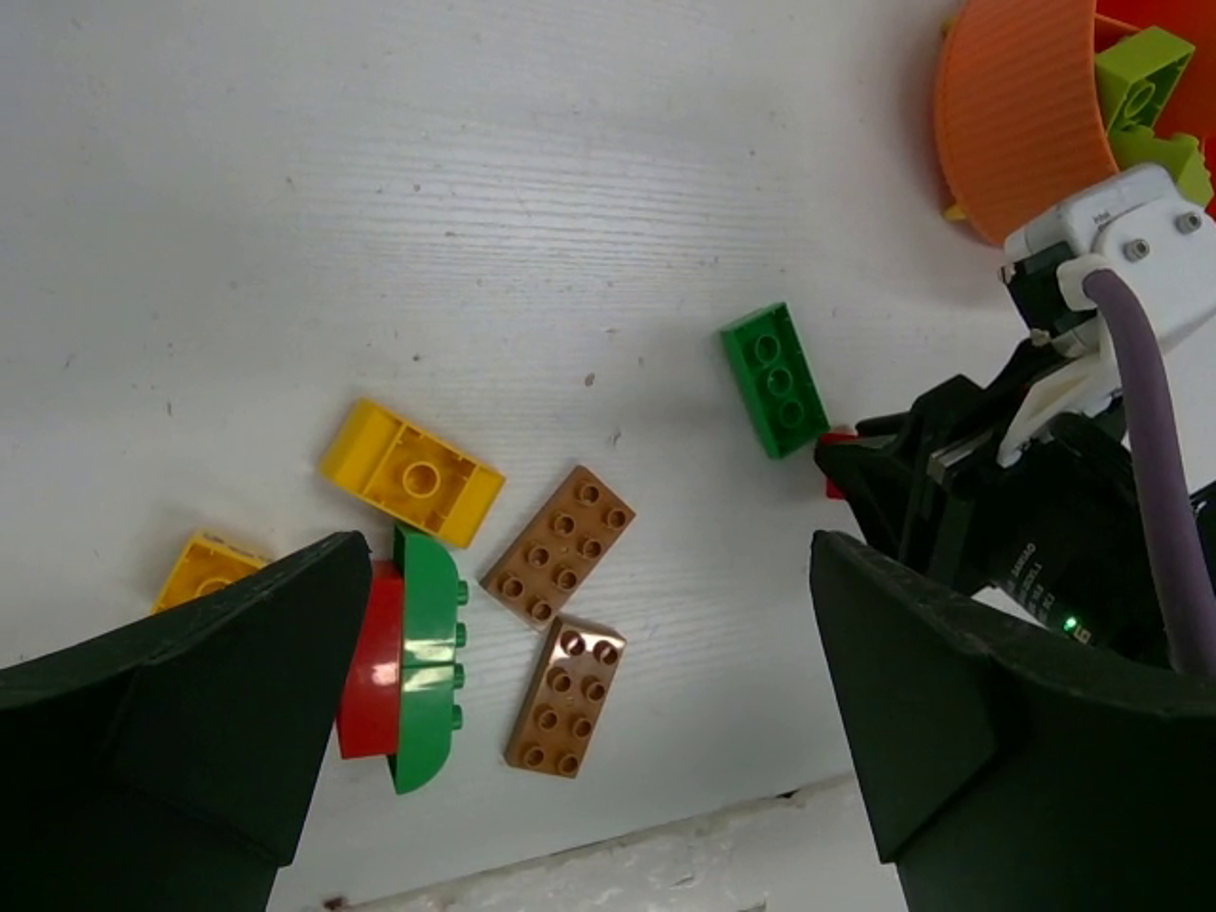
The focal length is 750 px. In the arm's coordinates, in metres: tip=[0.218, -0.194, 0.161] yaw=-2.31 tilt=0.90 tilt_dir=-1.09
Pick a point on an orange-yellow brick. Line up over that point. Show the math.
Orange-yellow brick: at (206, 567)
Going straight down, the gripper lands at: (455, 491)
Gap right in the picture ~ -0.082 m
Gap up in the picture ~ -0.021 m
Picture right, in the arm's axes = (cos(yaw), sin(yaw)) = (cos(-2.31), sin(-2.31)) = (-0.674, -0.739)
Picture up, in the arm's axes = (-sin(yaw), cos(yaw)) = (0.739, -0.674)
Move = gap right * picture right + gap up * picture up = -0.082 * (-0.674, -0.739) + (-0.021) * (0.739, -0.674) = (0.040, 0.075) m
New position = tip + move = (0.218, -0.194) + (0.040, 0.075) = (0.258, -0.119) m
Length of the move = sqrt(0.040**2 + 0.075**2) = 0.085 m
Already lined up (within 0.02 m)? 0.085 >= 0.02, so no
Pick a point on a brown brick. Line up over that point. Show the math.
Brown brick: at (557, 546)
Going straight down, the gripper lands at: (455, 491)
Gap right in the picture ~ 0.043 m
Gap up in the picture ~ -0.025 m
Picture right, in the arm's axes = (cos(yaw), sin(yaw)) = (cos(-2.31), sin(-2.31)) = (-0.674, -0.739)
Picture up, in the arm's axes = (-sin(yaw), cos(yaw)) = (0.739, -0.674)
Move = gap right * picture right + gap up * picture up = 0.043 * (-0.674, -0.739) + (-0.025) * (0.739, -0.674) = (-0.047, -0.015) m
New position = tip + move = (0.218, -0.194) + (-0.047, -0.015) = (0.171, -0.209) m
Length of the move = sqrt((-0.047)**2 + (-0.015)**2) = 0.049 m
Already lined up (within 0.02 m)? 0.049 >= 0.02, so no
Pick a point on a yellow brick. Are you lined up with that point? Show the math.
Yellow brick: at (411, 474)
Going straight down, the gripper lands at: (455, 491)
Gap right in the picture ~ -0.015 m
Gap up in the picture ~ 0.006 m
Picture right, in the arm's axes = (cos(yaw), sin(yaw)) = (cos(-2.31), sin(-2.31)) = (-0.674, -0.739)
Picture up, in the arm's axes = (-sin(yaw), cos(yaw)) = (0.739, -0.674)
Move = gap right * picture right + gap up * picture up = -0.015 * (-0.674, -0.739) + 0.006 * (0.739, -0.674) = (0.015, 0.007) m
New position = tip + move = (0.218, -0.194) + (0.015, 0.007) = (0.233, -0.187) m
Length of the move = sqrt(0.015**2 + 0.007**2) = 0.017 m
Lined up (within 0.02 m)? 0.017 < 0.02, so yes
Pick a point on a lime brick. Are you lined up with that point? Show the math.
Lime brick: at (1140, 76)
Going straight down, the gripper lands at: (455, 491)
Gap right in the picture ~ 0.232 m
Gap up in the picture ~ 0.149 m
Picture right, in the arm's axes = (cos(yaw), sin(yaw)) = (cos(-2.31), sin(-2.31)) = (-0.674, -0.739)
Picture up, in the arm's axes = (-sin(yaw), cos(yaw)) = (0.739, -0.674)
Move = gap right * picture right + gap up * picture up = 0.232 * (-0.674, -0.739) + 0.149 * (0.739, -0.674) = (-0.046, -0.272) m
New position = tip + move = (0.218, -0.194) + (-0.046, -0.272) = (0.172, -0.466) m
Length of the move = sqrt((-0.046)**2 + (-0.272)**2) = 0.276 m
Lined up (within 0.02 m)? 0.276 >= 0.02, so no
